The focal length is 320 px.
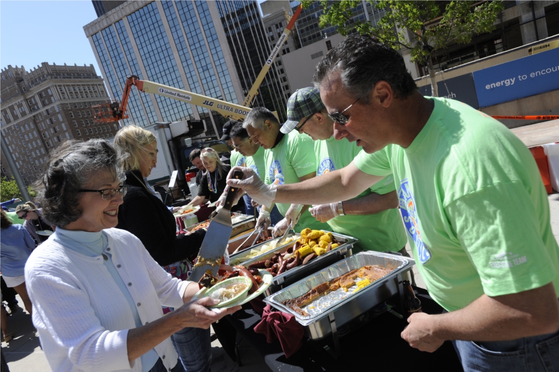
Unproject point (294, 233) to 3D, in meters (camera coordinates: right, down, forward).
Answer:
(0.16, 0.49, 3.32)

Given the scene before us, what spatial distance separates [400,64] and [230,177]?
152 centimetres

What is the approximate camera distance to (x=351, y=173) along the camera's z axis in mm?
2025

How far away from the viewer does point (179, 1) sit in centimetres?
7475

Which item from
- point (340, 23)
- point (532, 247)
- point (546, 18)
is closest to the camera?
point (532, 247)

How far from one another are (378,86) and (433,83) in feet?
47.4

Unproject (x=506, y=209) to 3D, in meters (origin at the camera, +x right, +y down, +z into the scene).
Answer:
(0.61, 0.06, 0.86)

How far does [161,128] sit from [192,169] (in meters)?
3.52

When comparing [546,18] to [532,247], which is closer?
[532,247]

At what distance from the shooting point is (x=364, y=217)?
256cm

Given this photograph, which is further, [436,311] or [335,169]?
[335,169]

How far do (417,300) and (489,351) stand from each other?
0.72 metres

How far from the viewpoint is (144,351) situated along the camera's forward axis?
4.59 ft

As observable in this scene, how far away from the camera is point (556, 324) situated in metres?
0.89

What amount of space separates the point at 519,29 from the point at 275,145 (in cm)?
2465

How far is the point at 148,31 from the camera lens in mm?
78062

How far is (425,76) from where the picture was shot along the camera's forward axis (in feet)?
56.0

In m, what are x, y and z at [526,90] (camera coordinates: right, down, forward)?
(9.87, -3.81, 12.89)

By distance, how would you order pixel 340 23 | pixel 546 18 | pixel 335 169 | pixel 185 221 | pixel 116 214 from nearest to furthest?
1. pixel 116 214
2. pixel 335 169
3. pixel 185 221
4. pixel 340 23
5. pixel 546 18

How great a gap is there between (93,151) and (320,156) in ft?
5.97

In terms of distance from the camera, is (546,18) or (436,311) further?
(546,18)

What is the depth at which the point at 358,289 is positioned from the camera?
2045 mm

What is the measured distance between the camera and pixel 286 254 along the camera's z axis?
2.70 metres
